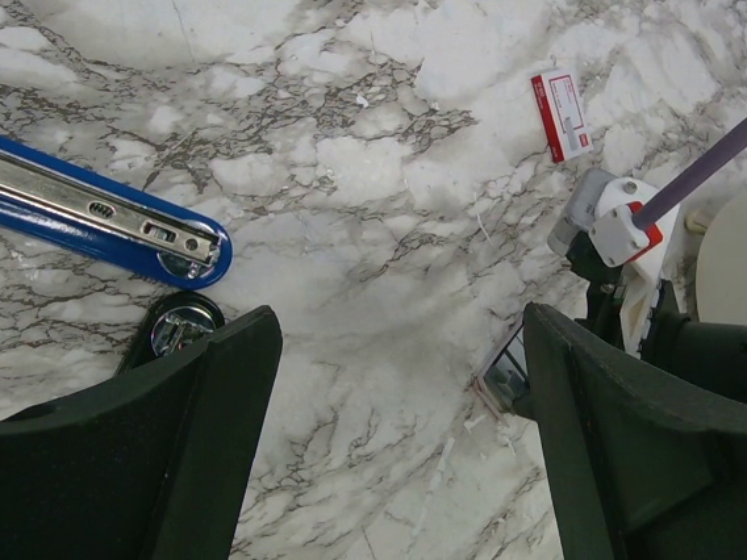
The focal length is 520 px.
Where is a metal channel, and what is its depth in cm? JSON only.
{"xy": [36, 186], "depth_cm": 19.9}
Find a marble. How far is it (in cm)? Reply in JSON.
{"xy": [317, 87], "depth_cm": 29.6}
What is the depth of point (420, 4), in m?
0.340
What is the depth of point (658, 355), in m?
0.245
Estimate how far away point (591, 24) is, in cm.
44.4
